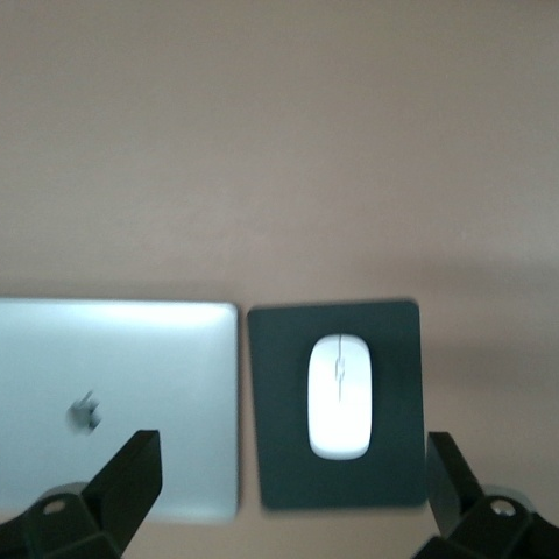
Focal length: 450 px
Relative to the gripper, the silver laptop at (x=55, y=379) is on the left.
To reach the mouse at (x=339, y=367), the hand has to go right.
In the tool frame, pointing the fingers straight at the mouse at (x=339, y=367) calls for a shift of 2.7 centimetres to the right and 3.7 centimetres down.
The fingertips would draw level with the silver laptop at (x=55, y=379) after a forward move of 26.6 centimetres.
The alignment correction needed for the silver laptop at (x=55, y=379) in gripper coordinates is 24.8 centimetres to the left and 5.3 centimetres down.
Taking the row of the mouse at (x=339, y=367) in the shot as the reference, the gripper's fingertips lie below it.
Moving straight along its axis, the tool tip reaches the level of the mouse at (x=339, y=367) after 25.5 centimetres.
